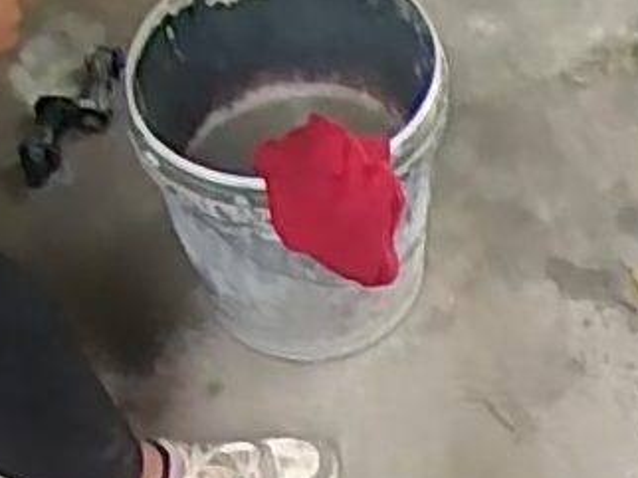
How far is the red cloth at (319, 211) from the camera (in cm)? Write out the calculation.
Opposite edges: (328, 118), (329, 270)
Real span ≈ 13.9 cm
Span in pixels = √((329 − 328)² + (270 − 118)²) = 152 px
Focal length ≈ 1280 px
Distance = focal length × real span / span in pixels = 1280 × 13.9 / 152 = 117.1 cm
